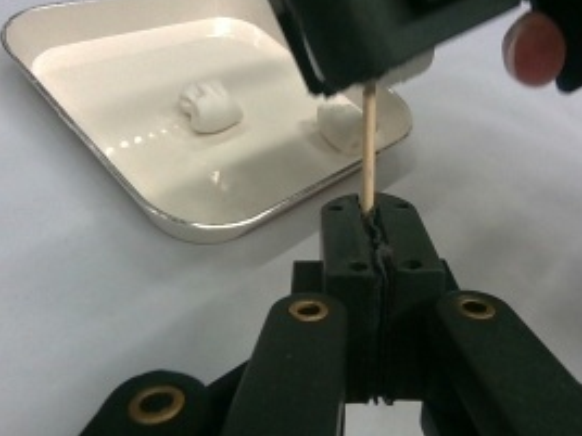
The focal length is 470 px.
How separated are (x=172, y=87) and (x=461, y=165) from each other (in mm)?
157

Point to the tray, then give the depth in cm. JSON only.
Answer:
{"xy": [77, 24], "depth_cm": 23.6}

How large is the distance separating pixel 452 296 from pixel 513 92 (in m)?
0.304

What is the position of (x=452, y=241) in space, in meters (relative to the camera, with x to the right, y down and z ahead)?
(0.076, 0.011, 0.216)

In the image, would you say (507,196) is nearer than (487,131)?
Yes

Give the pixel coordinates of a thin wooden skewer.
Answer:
(365, 144)

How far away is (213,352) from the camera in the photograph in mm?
156

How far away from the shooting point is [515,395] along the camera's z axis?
0.054 meters

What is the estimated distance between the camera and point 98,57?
0.776 feet

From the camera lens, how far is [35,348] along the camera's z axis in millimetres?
145

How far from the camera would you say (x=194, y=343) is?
156 mm

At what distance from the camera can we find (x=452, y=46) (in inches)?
13.80

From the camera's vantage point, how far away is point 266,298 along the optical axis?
6.84 inches

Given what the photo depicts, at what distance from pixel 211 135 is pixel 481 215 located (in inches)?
5.43

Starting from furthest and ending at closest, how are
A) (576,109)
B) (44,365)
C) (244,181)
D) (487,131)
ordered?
(576,109) > (487,131) > (244,181) > (44,365)

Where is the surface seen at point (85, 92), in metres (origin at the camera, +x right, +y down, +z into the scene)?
(-0.092, -0.057, 0.219)

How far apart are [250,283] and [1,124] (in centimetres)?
12.2

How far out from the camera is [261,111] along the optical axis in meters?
0.241

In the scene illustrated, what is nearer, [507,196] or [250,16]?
[507,196]
